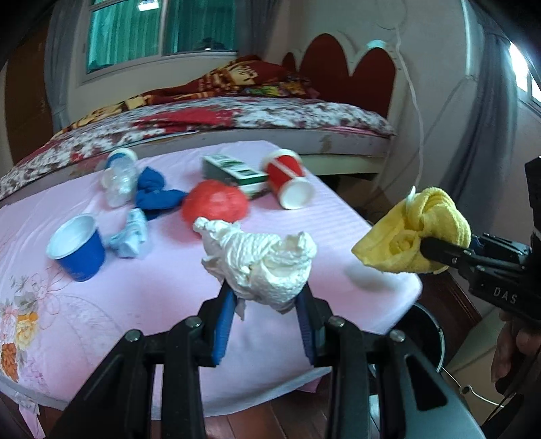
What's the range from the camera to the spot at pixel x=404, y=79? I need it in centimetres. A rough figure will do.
63
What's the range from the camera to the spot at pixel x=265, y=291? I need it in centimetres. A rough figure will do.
9
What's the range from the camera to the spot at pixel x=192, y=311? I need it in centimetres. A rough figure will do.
18
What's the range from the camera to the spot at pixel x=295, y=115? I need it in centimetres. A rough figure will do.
63
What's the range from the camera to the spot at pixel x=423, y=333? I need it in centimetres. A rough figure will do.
38
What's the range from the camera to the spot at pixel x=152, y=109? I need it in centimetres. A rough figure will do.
75
